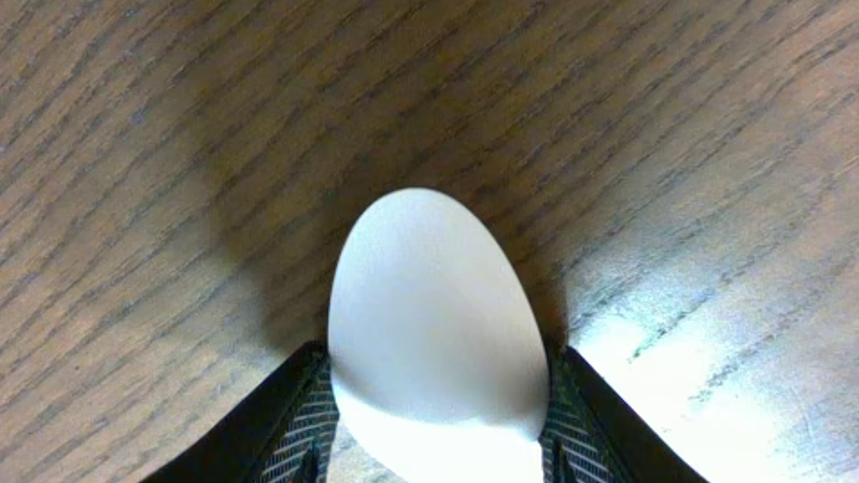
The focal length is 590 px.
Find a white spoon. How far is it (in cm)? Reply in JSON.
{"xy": [434, 336], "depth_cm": 9.2}
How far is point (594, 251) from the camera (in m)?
0.089
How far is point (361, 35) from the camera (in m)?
0.080
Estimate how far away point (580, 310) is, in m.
0.092
